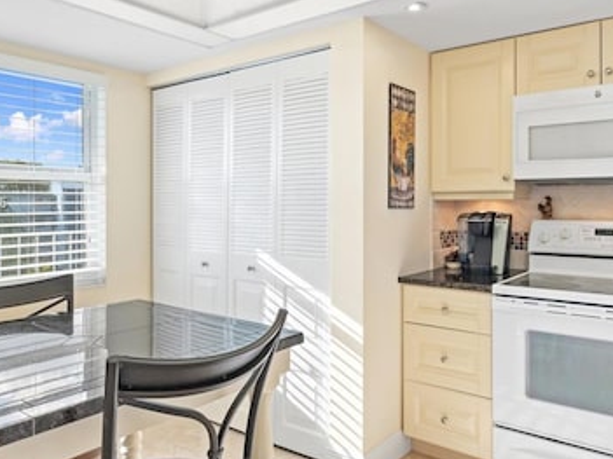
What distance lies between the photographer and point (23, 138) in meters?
3.05

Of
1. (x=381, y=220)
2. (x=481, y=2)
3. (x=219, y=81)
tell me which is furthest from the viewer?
(x=219, y=81)

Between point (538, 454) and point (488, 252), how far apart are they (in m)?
1.04

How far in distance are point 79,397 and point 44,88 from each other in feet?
8.23

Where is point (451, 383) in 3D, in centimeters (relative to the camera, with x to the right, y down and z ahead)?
(74, 77, 260)

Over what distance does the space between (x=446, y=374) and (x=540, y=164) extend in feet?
3.82

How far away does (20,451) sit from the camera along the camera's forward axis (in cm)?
112

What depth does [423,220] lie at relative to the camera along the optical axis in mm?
2979

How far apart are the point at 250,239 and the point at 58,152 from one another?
1.30 m

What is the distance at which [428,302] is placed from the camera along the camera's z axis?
8.72ft

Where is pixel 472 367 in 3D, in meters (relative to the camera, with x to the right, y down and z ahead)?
(0.82, 0.67, 2.52)

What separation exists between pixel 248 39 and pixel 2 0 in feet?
3.63

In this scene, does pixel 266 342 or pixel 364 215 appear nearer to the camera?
pixel 266 342

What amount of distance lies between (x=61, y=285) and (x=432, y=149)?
79.7 inches

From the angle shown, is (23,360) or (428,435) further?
(428,435)

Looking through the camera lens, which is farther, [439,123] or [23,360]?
[439,123]

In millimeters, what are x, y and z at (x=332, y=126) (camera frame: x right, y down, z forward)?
(136, -520, 2566)

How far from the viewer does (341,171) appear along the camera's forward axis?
254cm

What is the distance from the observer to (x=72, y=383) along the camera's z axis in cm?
128

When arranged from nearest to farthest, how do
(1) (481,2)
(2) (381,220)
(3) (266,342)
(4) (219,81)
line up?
(3) (266,342), (1) (481,2), (2) (381,220), (4) (219,81)

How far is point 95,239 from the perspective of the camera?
11.1 ft

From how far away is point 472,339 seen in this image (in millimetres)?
2509

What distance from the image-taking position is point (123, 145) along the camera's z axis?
347 cm
